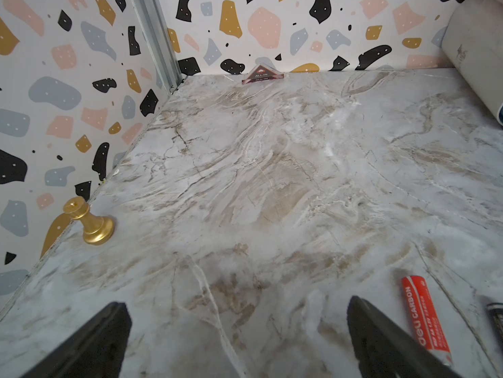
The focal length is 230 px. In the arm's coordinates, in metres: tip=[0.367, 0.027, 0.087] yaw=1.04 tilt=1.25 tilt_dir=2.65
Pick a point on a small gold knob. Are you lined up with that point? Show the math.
Small gold knob: pixel (91, 220)
Where the gripper would land if lowered straight down: (253, 354)
Gap right in the image ≈ -0.150 m
Gap up in the image ≈ 0.099 m
Image right, in the arm's axes = (cos(yaw), sin(yaw)) = (cos(1.04), sin(1.04)) = (0.506, 0.862)
Image up, in the arm's axes = (-sin(yaw), cos(yaw)) = (-0.862, 0.506)
Move = gap right × image right + gap up × image up = -0.150 × (0.506, 0.862) + 0.099 × (-0.862, 0.506) = (-0.161, -0.079) m
Target = tip + move = (0.367, 0.027) + (-0.161, -0.079) = (0.206, -0.052) m
Length of the move = √((-0.161)² + (-0.079)²) = 0.179 m
Lined up (within 0.02 m)? 0.179 ≥ 0.02, so no
